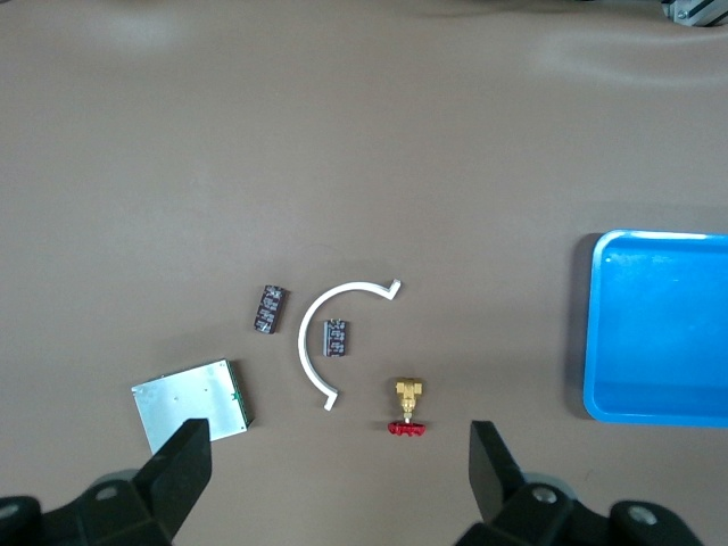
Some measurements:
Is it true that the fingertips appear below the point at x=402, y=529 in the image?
no
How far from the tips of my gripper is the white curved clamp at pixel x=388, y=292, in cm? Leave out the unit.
43.0
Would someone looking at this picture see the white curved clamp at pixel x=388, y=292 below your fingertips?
no
